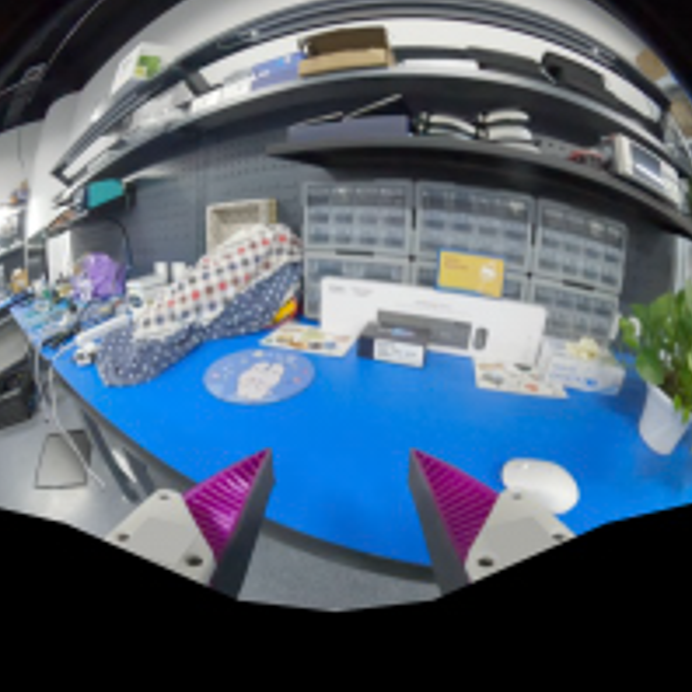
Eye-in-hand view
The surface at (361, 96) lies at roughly 27 in from the camera.
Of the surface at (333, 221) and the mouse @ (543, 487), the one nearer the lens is the mouse @ (543, 487).
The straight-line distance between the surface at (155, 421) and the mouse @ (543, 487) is 22 in.
